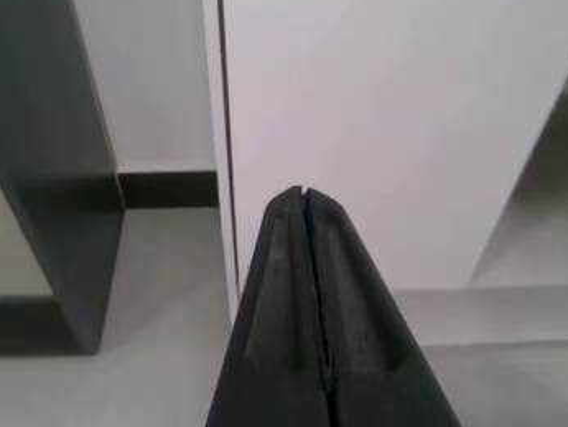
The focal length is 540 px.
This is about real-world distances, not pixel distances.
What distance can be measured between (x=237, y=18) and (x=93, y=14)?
32.1 centimetres

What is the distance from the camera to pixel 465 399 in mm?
613

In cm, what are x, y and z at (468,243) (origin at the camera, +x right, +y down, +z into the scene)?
(17.2, 2.8, 51.1)

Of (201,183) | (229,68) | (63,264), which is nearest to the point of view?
(229,68)

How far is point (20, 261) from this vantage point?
0.50 m

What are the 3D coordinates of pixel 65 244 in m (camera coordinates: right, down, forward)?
(-0.227, 0.033, 0.547)

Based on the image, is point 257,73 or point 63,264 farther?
point 63,264

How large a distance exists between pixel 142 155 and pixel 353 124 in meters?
0.41

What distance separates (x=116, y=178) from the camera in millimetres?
747

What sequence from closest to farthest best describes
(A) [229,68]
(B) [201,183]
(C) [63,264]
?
(A) [229,68] < (C) [63,264] < (B) [201,183]

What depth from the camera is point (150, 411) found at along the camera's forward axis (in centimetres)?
58.9

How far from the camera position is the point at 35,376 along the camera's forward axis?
614 mm

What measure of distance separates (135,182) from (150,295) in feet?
0.56

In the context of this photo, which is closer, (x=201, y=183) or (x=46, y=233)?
(x=46, y=233)

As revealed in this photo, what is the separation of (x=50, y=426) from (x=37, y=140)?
317mm

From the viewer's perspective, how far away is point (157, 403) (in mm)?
595

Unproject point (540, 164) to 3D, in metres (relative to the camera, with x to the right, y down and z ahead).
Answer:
(0.310, -0.059, 0.664)

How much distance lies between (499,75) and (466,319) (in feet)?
1.19

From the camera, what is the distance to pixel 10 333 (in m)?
0.63

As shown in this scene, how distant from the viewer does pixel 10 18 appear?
17.18 inches

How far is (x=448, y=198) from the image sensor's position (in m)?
0.47

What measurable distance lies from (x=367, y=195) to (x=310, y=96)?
0.371 ft
